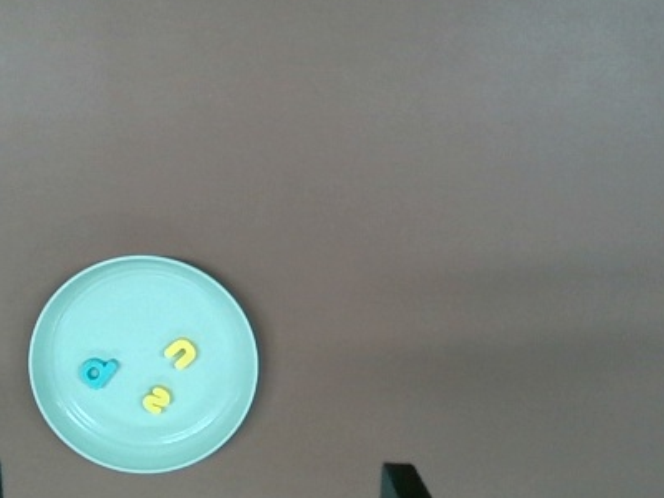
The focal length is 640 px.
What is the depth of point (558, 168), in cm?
55.5
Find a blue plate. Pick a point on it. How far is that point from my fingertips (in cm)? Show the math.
Where the fingertips would meet: at (197, 477), depth ≈ 16.4 cm
Blue plate: at (141, 347), depth ≈ 57.5 cm
Forward = object depth - fingertip depth = 57.5 - 16.4 = 41.1 cm
Right of the fingertips ≈ -7.7 cm
Down from the fingertips ≈ 3.4 cm
Total distance = sqrt(forward^2 + right^2 + down^2) = sqrt(41.1^2 + (-7.7)^2 + 3.4^2) = 42.0 cm
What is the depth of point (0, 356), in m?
0.583
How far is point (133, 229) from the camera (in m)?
0.564
